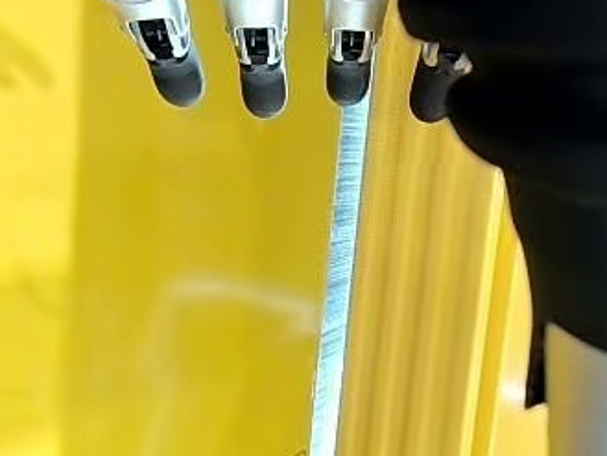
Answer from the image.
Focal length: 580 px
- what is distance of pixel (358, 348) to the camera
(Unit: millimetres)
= 172
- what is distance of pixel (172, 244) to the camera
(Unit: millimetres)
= 448
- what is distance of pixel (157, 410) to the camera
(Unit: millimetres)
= 455
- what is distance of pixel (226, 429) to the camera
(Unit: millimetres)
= 541
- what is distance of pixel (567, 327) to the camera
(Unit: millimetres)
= 65
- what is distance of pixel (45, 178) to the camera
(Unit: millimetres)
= 343
